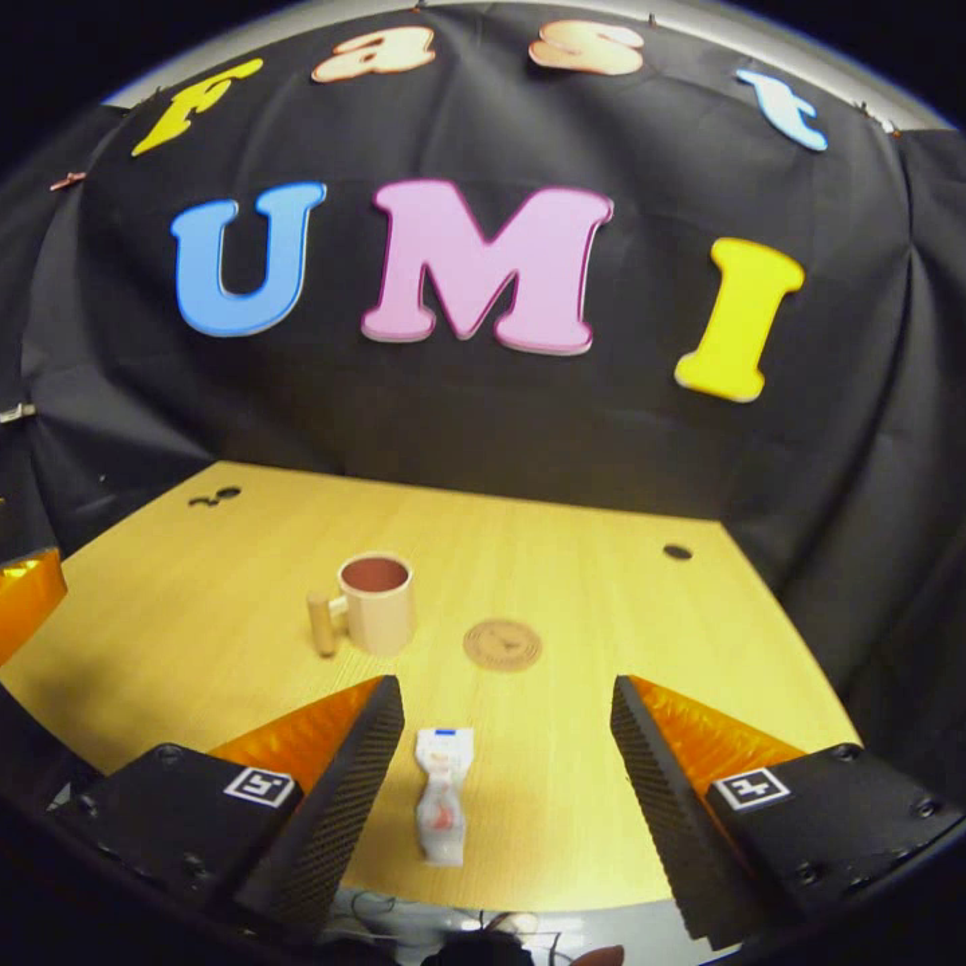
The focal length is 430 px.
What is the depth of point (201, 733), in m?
0.26
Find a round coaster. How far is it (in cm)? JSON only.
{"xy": [502, 646], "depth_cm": 44.0}
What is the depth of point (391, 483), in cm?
80.5
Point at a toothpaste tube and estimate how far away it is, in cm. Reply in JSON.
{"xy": [443, 742], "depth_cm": 29.4}
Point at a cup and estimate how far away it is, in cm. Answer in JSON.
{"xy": [372, 601], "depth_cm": 37.7}
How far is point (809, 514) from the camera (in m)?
0.70
